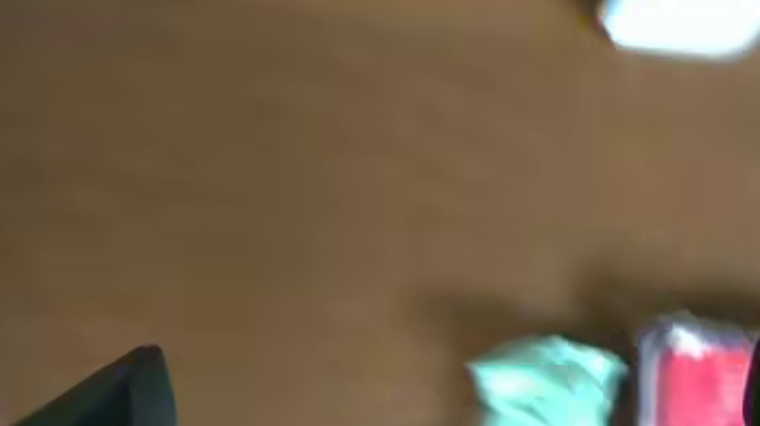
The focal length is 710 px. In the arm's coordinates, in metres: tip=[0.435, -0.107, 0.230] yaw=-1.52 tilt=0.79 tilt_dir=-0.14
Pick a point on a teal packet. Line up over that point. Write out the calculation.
Teal packet: at (547, 379)
Going straight down, the gripper lands at: (364, 366)
Error right in the picture ≈ 0.071 m
Error up in the picture ≈ -0.004 m
Picture right, in the arm's axes = (cos(yaw), sin(yaw)) = (cos(-1.52), sin(-1.52)) = (0.051, -0.999)
Picture up, in the arm's axes = (-sin(yaw), cos(yaw)) = (0.999, 0.051)
Move = error right × picture right + error up × picture up = 0.071 × (0.051, -0.999) + (-0.004) × (0.999, 0.051) = (0.000, -0.071) m
New position = tip + move = (0.435, -0.107) + (0.000, -0.071) = (0.435, -0.178) m
Distance to move = √(0.000² + (-0.071)²) = 0.071 m
Lined up before the move (within 0.02 m)? 0.071 ≥ 0.02, so no
